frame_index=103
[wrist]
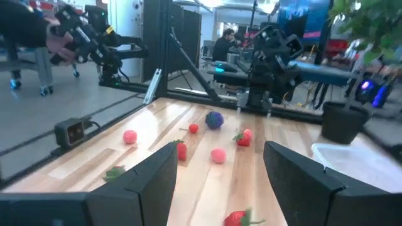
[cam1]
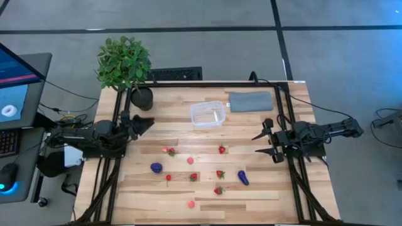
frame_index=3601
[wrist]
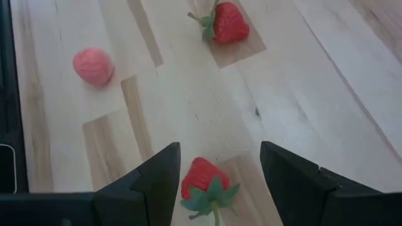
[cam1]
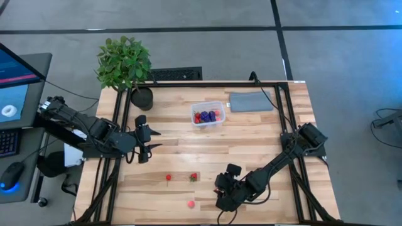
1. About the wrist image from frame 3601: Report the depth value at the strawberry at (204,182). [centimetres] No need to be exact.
Roughly 13 centimeters.
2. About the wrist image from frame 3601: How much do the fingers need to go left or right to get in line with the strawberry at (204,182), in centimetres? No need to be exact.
For the strawberry at (204,182): 1 centimeter to the left.
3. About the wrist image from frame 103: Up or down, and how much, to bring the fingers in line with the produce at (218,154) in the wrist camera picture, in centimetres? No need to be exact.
A correction of 17 centimeters down.
